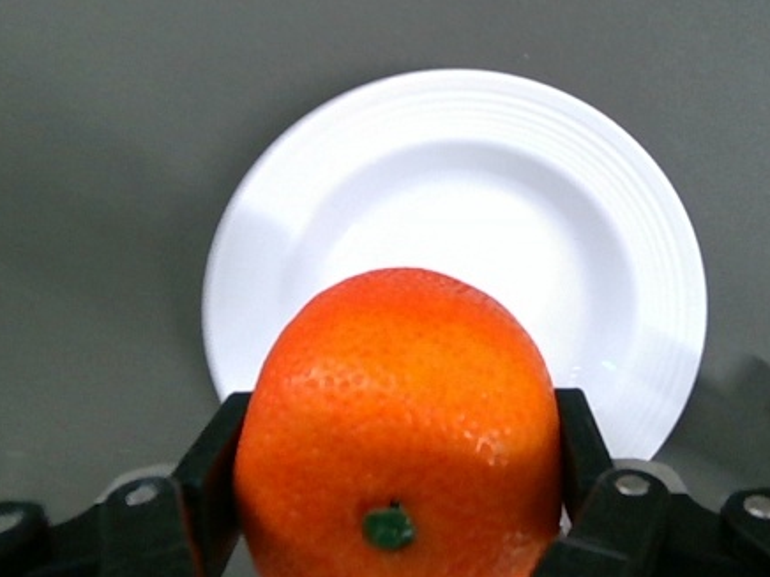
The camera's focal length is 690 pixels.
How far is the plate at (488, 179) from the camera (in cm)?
29.5
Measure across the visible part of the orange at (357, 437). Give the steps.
Physical size ≈ 6.0 cm
Opposite edges: (241, 437), (557, 437)
Size in the image = 557 - 241 = 316 px
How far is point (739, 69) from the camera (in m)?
0.320
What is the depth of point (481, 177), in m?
0.312
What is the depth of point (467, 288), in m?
0.147
